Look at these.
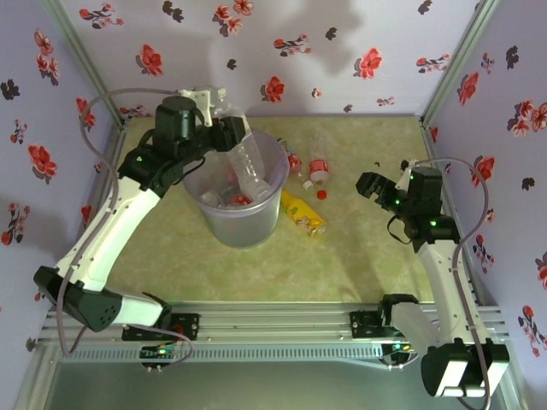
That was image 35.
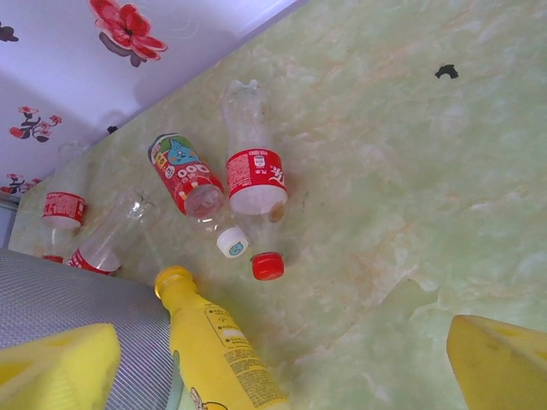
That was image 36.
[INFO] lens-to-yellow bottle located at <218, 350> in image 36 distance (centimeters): 28
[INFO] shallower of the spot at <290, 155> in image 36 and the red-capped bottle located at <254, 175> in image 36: red-capped bottle located at <254, 175> in image 36
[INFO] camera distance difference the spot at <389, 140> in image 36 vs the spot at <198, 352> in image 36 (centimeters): 5
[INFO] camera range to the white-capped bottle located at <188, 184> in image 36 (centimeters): 38
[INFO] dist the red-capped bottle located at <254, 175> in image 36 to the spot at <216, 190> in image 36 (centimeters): 8
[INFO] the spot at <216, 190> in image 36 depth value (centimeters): 40
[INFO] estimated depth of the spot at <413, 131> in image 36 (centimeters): 32
